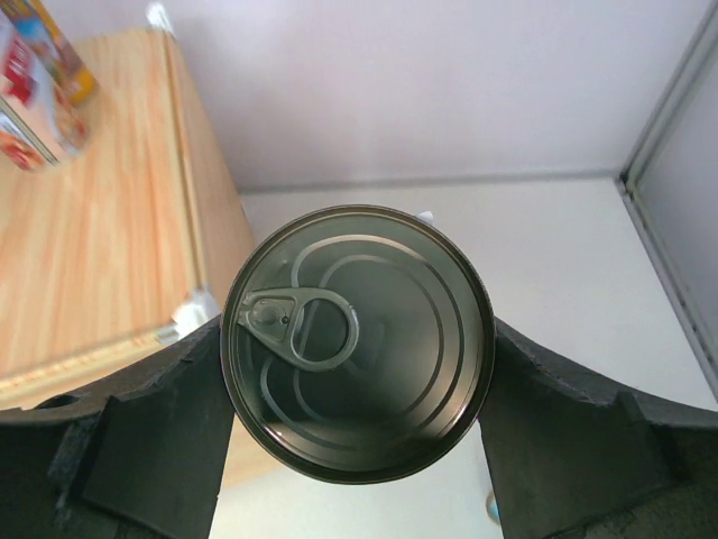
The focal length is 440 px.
range to the surface at (58, 456): 5.4 centimeters
spatial distance the surface at (132, 88) to the surface at (267, 322): 39.0 centimeters
the surface at (629, 140) vs the surface at (426, 295) closest: The surface at (426, 295)
extra camera distance the surface at (132, 88) compared to the surface at (267, 322): 28.8 centimeters
measured distance the surface at (58, 456) to the surface at (324, 371): 6.8 centimeters
